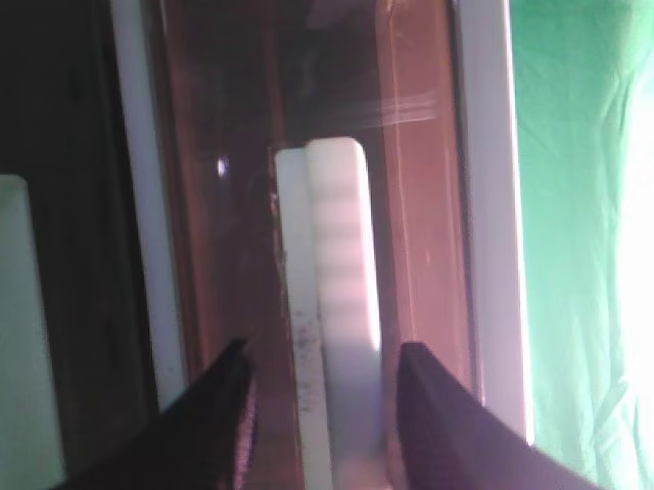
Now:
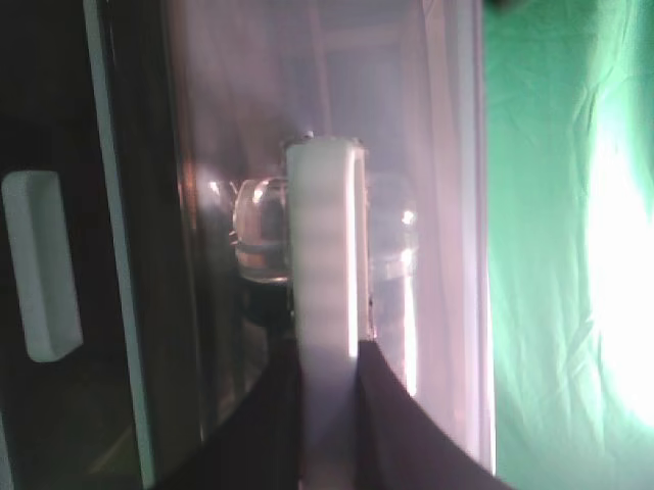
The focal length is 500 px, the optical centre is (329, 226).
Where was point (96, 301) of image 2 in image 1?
out of view
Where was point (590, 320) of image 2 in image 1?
[623, 380]
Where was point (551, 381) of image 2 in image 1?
[573, 459]
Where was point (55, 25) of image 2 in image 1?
out of view
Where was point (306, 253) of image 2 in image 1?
moved
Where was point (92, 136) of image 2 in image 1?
out of view
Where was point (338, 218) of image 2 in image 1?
moved
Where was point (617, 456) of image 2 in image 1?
out of view
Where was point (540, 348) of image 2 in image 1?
[559, 417]
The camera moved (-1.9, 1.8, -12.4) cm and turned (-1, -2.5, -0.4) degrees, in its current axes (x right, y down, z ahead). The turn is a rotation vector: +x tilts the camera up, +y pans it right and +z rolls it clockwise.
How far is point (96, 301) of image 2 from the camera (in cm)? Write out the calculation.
Match in image 1: out of view, so can't triangulate
Depth by eye ≈ 33.3 cm
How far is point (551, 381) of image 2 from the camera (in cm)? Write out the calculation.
Match in image 1: (573, 459)
Lens distortion: small
Without the rotation = (573, 459) rotated by (1, 2.5, 0.4) degrees = (597, 455)
Disparity in y = 455 − 381 = 74 px
Pixels from centre = 455 − 226 = 229 px
Depth = (focal length × move down − pixels from centre × move ahead) ÷ disparity = (500 × 1.8 − 229 × (-12.4)) ÷ 74 = (900 − (-2839.6)) ÷ 74 = 3739.6 ÷ 74 = 50.5 cm
